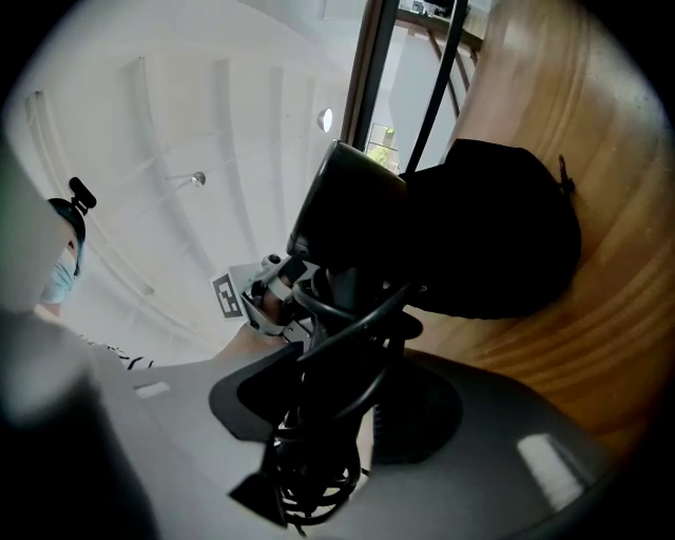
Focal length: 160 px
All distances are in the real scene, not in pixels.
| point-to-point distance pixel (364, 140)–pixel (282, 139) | 425 cm |
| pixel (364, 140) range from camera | 43 cm |
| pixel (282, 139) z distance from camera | 331 cm |
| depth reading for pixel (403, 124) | 127 cm |
